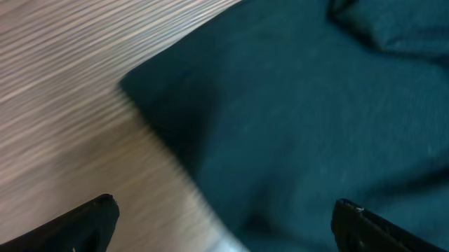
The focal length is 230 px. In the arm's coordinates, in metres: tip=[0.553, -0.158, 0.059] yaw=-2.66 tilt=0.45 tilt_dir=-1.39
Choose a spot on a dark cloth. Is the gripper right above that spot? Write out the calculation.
Dark cloth: pixel (292, 100)
Where the gripper would land: (211, 172)
Offset right in the picture: about 0.058 m
Offset up in the picture: about 0.051 m
Picture right, in the arm's axes = (cos(yaw), sin(yaw)) = (cos(-2.66), sin(-2.66)) = (-0.886, -0.463)
Picture up, in the arm's axes = (-sin(yaw), cos(yaw)) = (0.463, -0.886)
Move = offset right * picture right + offset up * picture up = 0.058 * (-0.886, -0.463) + 0.051 * (0.463, -0.886) = (-0.028, -0.072) m
New position = tip + move = (0.553, -0.158) + (-0.028, -0.072) = (0.525, -0.230) m
Distance to move = sqrt((-0.028)^2 + (-0.072)^2) = 0.077 m
Lined up (within 0.02 m)? 0.077 >= 0.02, so no
